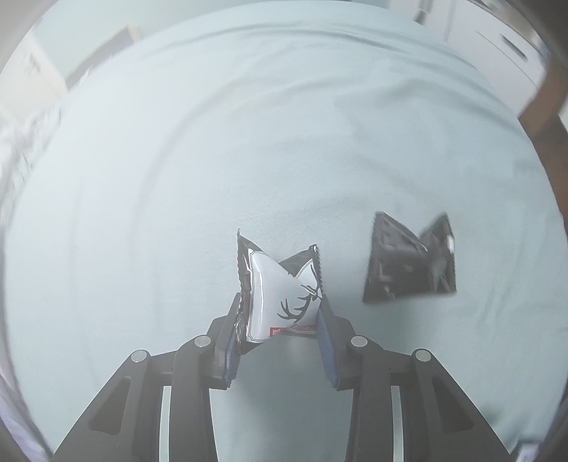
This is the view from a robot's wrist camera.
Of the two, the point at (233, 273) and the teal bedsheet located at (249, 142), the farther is the teal bedsheet located at (249, 142).
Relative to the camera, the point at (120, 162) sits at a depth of 16.8 cm.
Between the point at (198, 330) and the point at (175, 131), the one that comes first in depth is the point at (198, 330).
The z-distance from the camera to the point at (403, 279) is 10.8 cm.
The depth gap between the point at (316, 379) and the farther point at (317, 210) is 2.6 cm.
